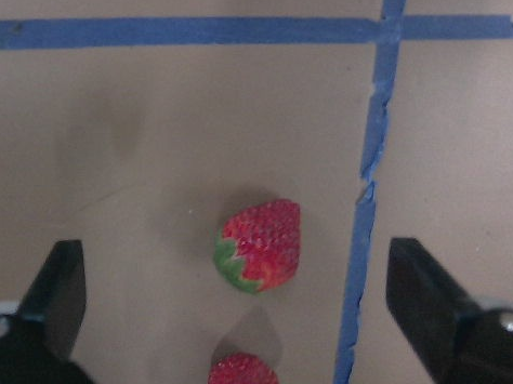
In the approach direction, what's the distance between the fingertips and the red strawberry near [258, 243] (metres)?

0.022 m.

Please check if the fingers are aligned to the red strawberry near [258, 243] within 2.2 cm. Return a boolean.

True

